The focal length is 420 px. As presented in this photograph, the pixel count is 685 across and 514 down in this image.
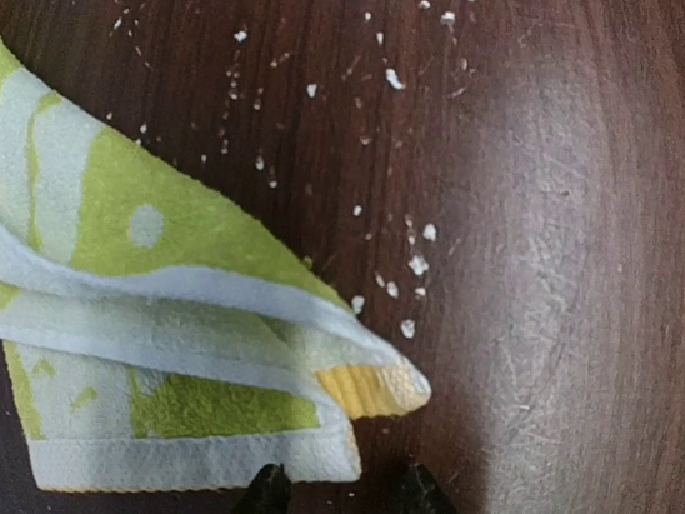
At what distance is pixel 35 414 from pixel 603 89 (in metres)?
0.183

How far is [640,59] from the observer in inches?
3.54

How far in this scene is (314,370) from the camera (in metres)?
0.090

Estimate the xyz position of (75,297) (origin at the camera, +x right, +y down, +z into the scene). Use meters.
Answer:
(-0.071, 0.010, 0.095)

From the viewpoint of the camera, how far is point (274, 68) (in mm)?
104

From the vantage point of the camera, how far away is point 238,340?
3.58 inches

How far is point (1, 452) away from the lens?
0.117 meters

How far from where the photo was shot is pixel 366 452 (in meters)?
0.098

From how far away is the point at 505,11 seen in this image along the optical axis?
0.096 meters

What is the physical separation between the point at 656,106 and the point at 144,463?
0.170 metres

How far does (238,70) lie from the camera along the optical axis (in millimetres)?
106

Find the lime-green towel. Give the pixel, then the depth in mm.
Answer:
[141, 243], 90 mm

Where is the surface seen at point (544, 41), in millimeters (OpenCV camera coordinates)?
(54, -58, 94)

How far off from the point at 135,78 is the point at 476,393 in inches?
5.17

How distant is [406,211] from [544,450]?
0.071m
